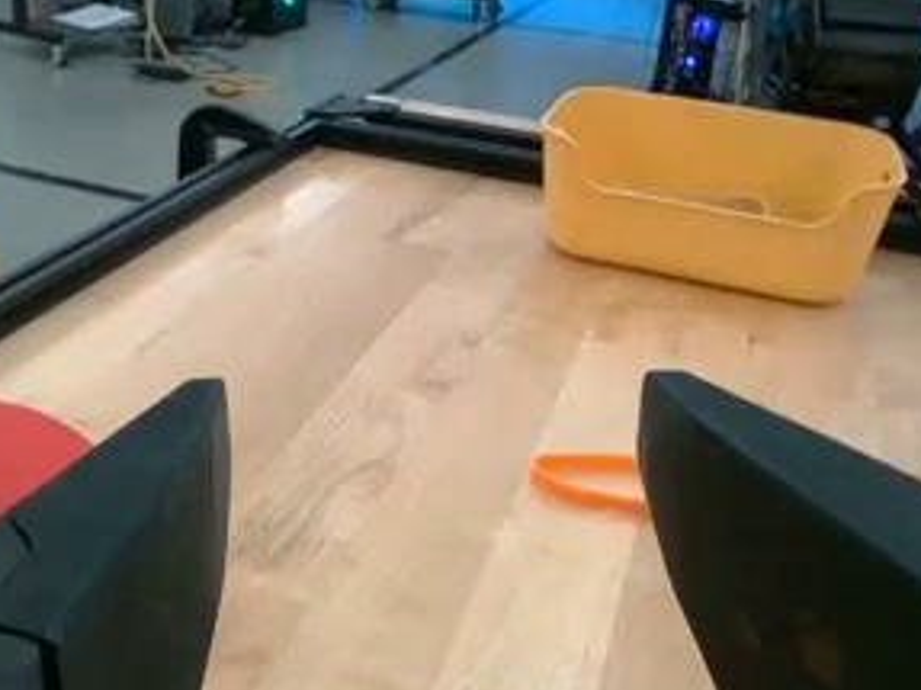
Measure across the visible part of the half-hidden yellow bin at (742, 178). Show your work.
True span: about 18.5 cm
Opposite edges: (545, 168), (884, 223)
Span in pixels = sqrt((884 - 545)^2 + (223 - 168)^2) = 343 px
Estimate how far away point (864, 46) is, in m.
0.653
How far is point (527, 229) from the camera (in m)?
0.675
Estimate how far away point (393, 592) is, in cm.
34.9
